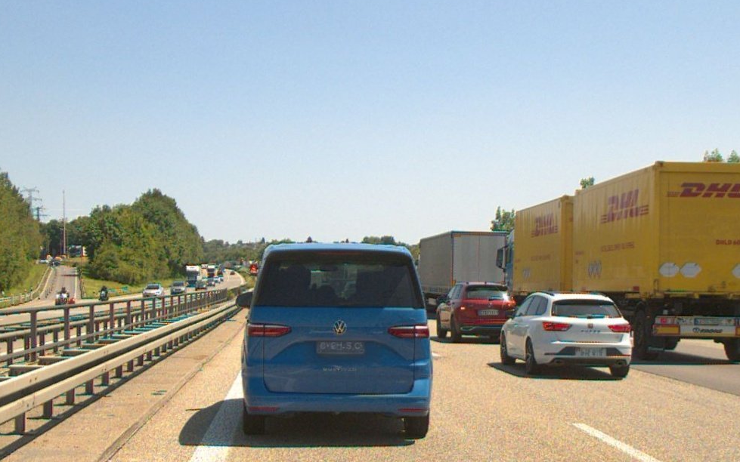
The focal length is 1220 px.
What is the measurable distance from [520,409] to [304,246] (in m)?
4.66

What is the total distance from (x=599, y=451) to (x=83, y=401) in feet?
19.9

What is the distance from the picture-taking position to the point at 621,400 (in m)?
16.5

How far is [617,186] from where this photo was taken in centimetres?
2890

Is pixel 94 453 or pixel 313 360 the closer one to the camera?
pixel 94 453

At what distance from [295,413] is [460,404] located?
14.7 ft

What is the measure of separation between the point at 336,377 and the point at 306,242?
1.26m

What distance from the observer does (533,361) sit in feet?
69.7

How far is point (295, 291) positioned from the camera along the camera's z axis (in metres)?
11.5

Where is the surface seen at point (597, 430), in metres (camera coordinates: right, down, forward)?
(2.39, 2.01, 12.88)

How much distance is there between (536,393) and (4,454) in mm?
9129

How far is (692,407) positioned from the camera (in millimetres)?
15774

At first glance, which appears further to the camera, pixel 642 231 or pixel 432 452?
pixel 642 231

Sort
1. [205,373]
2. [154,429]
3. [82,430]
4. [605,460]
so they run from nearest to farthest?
[605,460], [82,430], [154,429], [205,373]

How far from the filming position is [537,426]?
13216 millimetres

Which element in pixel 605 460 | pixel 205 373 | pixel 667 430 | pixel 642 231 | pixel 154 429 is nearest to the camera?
pixel 605 460

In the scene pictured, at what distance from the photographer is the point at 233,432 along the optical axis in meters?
12.2

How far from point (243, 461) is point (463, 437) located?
9.47 feet

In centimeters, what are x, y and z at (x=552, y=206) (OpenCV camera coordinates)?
(534, -69, 3620)

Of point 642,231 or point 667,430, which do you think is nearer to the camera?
point 667,430

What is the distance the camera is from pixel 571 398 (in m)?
16.5

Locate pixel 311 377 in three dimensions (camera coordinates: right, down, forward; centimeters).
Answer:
(-54, 129, 1129)

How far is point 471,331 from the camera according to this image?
33.5 metres
